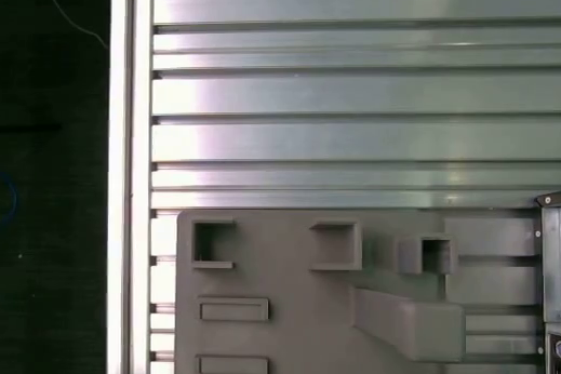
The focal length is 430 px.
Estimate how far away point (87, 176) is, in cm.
124.6
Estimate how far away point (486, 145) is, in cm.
35.2
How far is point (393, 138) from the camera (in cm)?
35.7
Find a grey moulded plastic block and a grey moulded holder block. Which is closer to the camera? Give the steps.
Grey moulded plastic block: pixel (425, 332), depth ≈ 20.7 cm
Grey moulded holder block: pixel (336, 235), depth ≈ 34.8 cm
Comparison: 20.7 < 34.8
Closer: grey moulded plastic block
